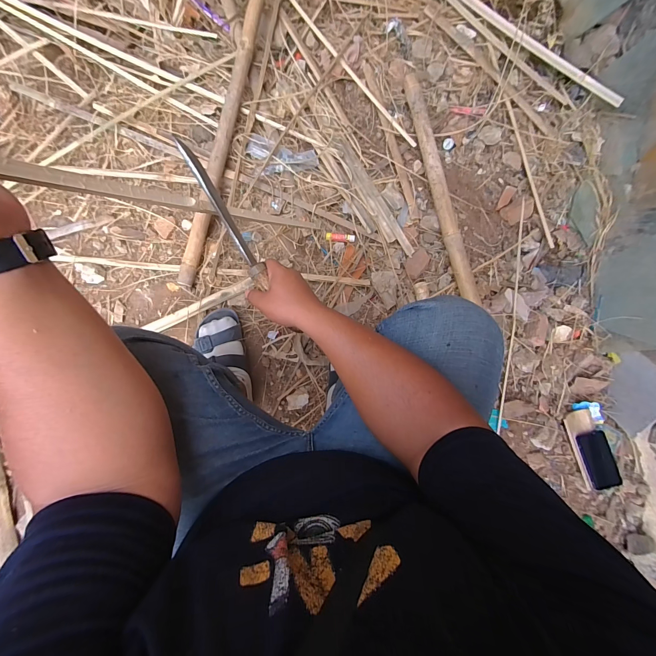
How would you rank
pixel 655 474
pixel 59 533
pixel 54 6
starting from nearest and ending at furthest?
1. pixel 59 533
2. pixel 54 6
3. pixel 655 474

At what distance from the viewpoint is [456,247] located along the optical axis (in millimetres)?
748

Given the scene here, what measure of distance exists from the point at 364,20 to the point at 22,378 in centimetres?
106.9

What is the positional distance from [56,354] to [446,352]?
0.39 metres

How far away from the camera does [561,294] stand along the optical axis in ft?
2.76

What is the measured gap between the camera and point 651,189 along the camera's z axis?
801mm

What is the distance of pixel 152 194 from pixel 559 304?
0.99 m

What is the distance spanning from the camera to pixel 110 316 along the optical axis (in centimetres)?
71.0

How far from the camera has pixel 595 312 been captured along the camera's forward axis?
827 mm

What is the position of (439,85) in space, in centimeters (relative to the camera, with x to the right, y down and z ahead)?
(30.8, -66.9, 84.1)

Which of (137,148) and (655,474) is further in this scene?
(655,474)

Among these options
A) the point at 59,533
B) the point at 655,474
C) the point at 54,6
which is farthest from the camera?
the point at 655,474

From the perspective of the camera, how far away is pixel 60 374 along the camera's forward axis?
23.0cm

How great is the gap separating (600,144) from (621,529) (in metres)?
1.03

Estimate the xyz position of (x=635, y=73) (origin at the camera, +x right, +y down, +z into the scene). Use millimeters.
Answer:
(817, -676, 811)

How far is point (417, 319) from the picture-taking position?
42.0cm

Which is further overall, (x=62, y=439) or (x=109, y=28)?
(x=109, y=28)

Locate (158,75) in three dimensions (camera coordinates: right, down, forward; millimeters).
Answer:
(-393, -584, 705)

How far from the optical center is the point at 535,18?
849 mm

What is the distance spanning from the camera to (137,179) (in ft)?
2.38

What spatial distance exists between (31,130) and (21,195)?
0.16 meters

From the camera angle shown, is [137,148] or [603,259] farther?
[603,259]

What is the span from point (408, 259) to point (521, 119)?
0.52 metres
